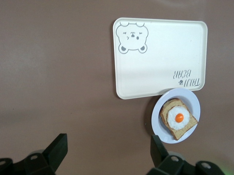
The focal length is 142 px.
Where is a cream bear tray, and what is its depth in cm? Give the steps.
Location: (161, 47)
Edges: (160, 19), (160, 94)
Apparent size = 94 - 19 = 75 px
Real size ≈ 26.8 cm
Distance from the camera = focal length * real size / apparent size = 142 * 26.8 / 75 = 50.7 cm
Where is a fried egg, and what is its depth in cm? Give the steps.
Location: (179, 118)
Edges: (178, 106), (178, 129)
Apparent size = 129 - 106 = 23 px
Real size ≈ 9.0 cm
Distance from the camera = focal length * real size / apparent size = 142 * 9.0 / 23 = 55.6 cm
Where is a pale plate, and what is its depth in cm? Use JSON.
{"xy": [193, 103], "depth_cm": 55.8}
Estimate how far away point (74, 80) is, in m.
0.445
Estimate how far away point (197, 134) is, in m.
0.625
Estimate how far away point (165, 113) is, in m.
0.524
